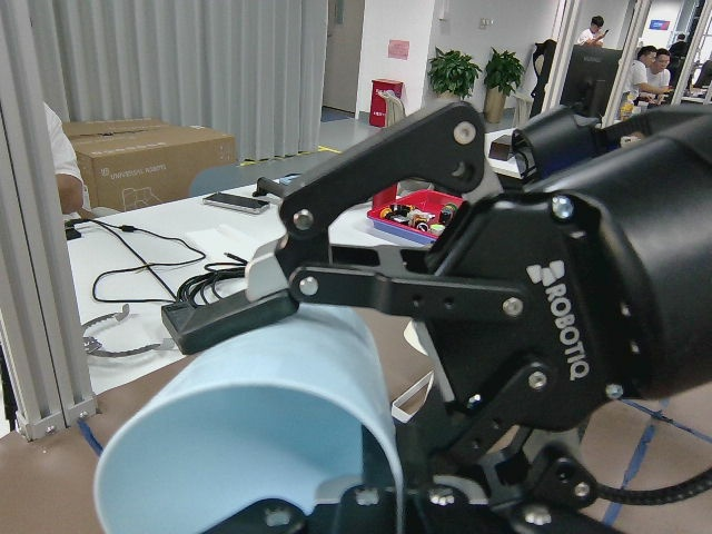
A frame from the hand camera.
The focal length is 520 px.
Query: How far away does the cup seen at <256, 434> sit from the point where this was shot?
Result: 6.9 in
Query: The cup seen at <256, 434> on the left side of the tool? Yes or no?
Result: Yes
